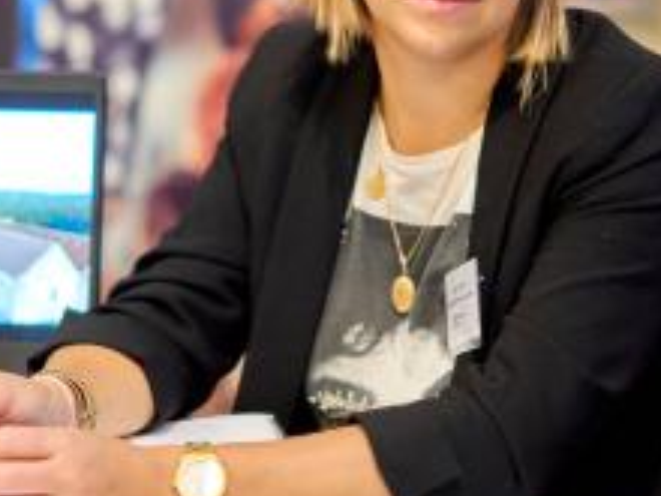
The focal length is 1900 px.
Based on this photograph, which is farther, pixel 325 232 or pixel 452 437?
pixel 325 232

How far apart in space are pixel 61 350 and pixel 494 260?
437 millimetres

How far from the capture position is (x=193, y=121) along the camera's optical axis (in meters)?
3.74

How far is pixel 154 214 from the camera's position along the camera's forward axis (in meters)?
3.74

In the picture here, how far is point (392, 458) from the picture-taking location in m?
1.61

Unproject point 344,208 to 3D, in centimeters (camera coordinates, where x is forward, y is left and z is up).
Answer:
(200, -1, 4)

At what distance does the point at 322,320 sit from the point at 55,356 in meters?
0.28

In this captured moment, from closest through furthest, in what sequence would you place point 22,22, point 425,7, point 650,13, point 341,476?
point 341,476 → point 425,7 → point 650,13 → point 22,22

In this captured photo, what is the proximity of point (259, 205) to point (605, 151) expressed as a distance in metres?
0.39

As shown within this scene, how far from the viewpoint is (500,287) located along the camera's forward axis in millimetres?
1872

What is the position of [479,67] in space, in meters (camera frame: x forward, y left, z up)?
(1.98, -0.15, 0.19)

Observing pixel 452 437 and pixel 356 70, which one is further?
pixel 356 70

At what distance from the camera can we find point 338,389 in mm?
1932

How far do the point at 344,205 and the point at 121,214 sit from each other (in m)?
1.80

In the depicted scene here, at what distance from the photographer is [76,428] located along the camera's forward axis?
67.7 inches

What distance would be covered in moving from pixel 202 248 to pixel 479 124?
0.33 metres

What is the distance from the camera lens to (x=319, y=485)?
1.59 m

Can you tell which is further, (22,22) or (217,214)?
(22,22)

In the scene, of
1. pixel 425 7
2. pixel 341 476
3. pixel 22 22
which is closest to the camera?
pixel 341 476

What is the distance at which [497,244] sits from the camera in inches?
74.0

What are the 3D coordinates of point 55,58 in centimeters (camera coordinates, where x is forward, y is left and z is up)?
(385, 56, 39)

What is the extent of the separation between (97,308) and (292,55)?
38 cm

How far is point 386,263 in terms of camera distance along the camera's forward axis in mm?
1964
